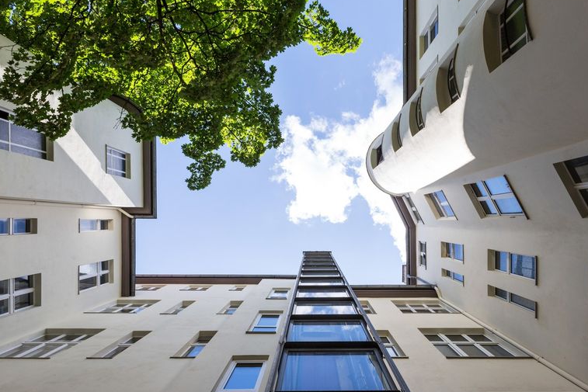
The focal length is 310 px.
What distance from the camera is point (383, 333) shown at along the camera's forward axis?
44.2ft

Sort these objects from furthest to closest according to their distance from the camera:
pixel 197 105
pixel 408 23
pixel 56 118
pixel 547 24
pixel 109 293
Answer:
pixel 408 23
pixel 109 293
pixel 197 105
pixel 56 118
pixel 547 24

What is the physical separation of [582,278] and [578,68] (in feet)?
20.7

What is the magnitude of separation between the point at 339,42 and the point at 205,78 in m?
5.68

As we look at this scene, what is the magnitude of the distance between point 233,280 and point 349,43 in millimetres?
16646

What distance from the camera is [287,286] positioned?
64.6ft

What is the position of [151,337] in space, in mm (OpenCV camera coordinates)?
(-5545, 5479, 12244)

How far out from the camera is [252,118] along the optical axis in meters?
13.4

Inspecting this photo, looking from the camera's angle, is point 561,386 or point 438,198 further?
point 438,198

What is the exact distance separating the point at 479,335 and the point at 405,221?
11.7 m

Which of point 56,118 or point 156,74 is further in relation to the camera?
point 156,74

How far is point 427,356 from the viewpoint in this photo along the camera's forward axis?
11.3 m

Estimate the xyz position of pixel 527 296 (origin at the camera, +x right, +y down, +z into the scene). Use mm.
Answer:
(8200, 3535, 11411)

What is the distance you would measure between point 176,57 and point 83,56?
3181 mm

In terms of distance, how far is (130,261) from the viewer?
1884 centimetres

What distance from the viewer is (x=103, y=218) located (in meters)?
17.7

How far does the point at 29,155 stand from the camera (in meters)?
11.5

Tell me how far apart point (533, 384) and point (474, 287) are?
5994 mm

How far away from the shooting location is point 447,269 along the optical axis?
18.7 meters

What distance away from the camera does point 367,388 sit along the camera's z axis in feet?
17.6

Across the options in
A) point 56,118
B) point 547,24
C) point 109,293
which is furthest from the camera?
point 109,293

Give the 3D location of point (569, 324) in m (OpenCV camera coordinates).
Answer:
(8.03, 3.73, 9.53)
